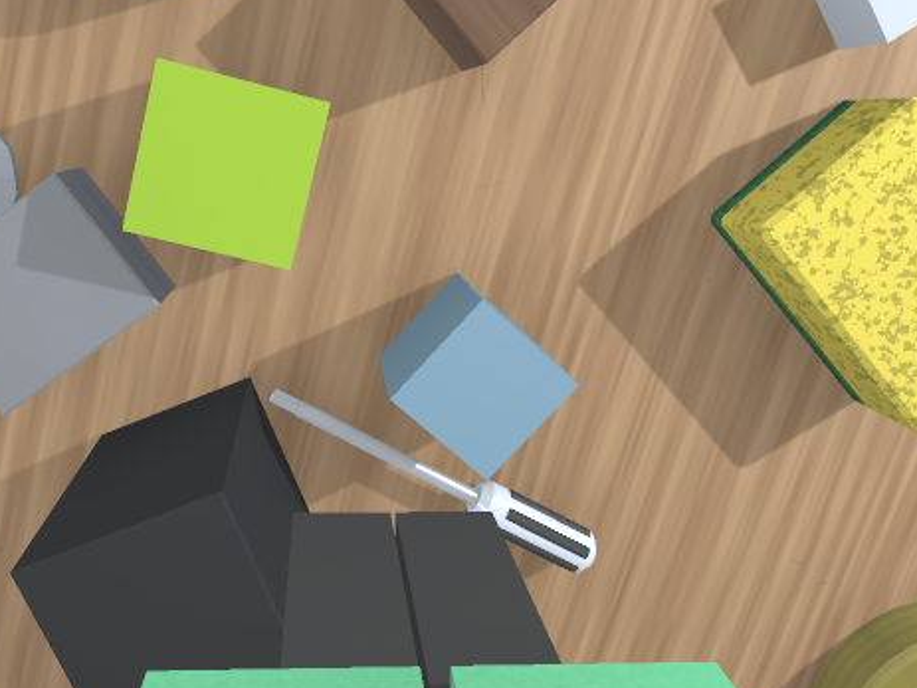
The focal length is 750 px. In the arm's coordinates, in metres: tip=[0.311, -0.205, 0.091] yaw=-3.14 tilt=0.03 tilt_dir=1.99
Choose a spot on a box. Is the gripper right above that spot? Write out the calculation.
Box: at (167, 554)
Going straight down, the gripper lands at: (345, 306)
Offset right in the picture ≈ -0.046 m
Offset up in the picture ≈ -0.041 m
Picture right, in the arm's axes = (cos(yaw), sin(yaw)) = (cos(-3.14), sin(-3.14)) = (-1.000, -0.002)
Picture up, in the arm's axes = (-sin(yaw), cos(yaw)) = (0.002, -1.000)
Move = offset right · picture right + offset up · picture up = -0.046 · (-1.000, -0.002) + (-0.041) · (0.002, -1.000) = (0.046, 0.041) m
Target = tip + move = (0.311, -0.205) + (0.046, 0.041) = (0.357, -0.164) m
Distance to move = √(0.046² + 0.041²) = 0.062 m
Lined up (within 0.02 m)? 0.062 ≥ 0.02, so no
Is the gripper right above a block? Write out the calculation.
Block: at (472, 377)
Going straight down, the gripper lands at: (345, 306)
Offset right in the picture ≈ 0.036 m
Offset up in the picture ≈ -0.012 m
Picture right, in the arm's axes = (cos(yaw), sin(yaw)) = (cos(-3.14), sin(-3.14)) = (-1.000, -0.002)
Picture up, in the arm's axes = (-sin(yaw), cos(yaw)) = (0.002, -1.000)
Move = offset right · picture right + offset up · picture up = 0.036 · (-1.000, -0.002) + (-0.012) · (0.002, -1.000) = (-0.036, 0.012) m
Target = tip + move = (0.311, -0.205) + (-0.036, 0.012) = (0.275, -0.193) m
Distance to move = √((-0.036)² + 0.012²) = 0.038 m
Lined up (within 0.02 m)? 0.038 ≥ 0.02, so no
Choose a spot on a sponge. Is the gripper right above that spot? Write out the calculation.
Sponge: at (874, 254)
Going straight down, the gripper lands at: (345, 306)
Offset right in the picture ≈ 0.159 m
Offset up in the picture ≈ 0.024 m
Picture right, in the arm's axes = (cos(yaw), sin(yaw)) = (cos(-3.14), sin(-3.14)) = (-1.000, -0.002)
Picture up, in the arm's axes = (-sin(yaw), cos(yaw)) = (0.002, -1.000)
Move = offset right · picture right + offset up · picture up = 0.159 · (-1.000, -0.002) + 0.024 · (0.002, -1.000) = (-0.159, -0.024) m
Target = tip + move = (0.311, -0.205) + (-0.159, -0.024) = (0.152, -0.229) m
Distance to move = √((-0.159)² + (-0.024)²) = 0.161 m
Lined up (within 0.02 m)? 0.161 ≥ 0.02, so no
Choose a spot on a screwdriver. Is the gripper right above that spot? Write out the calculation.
Screwdriver: at (506, 502)
Going straight down, the gripper lands at: (345, 306)
Offset right in the picture ≈ 0.055 m
Offset up in the picture ≈ -0.066 m
Picture right, in the arm's axes = (cos(yaw), sin(yaw)) = (cos(-3.14), sin(-3.14)) = (-1.000, -0.002)
Picture up, in the arm's axes = (-sin(yaw), cos(yaw)) = (0.002, -1.000)
Move = offset right · picture right + offset up · picture up = 0.055 · (-1.000, -0.002) + (-0.066) · (0.002, -1.000) = (-0.055, 0.066) m
Target = tip + move = (0.311, -0.205) + (-0.055, 0.066) = (0.256, -0.139) m
Distance to move = √((-0.055)² + 0.066²) = 0.086 m
Lined up (within 0.02 m)? 0.086 ≥ 0.02, so no
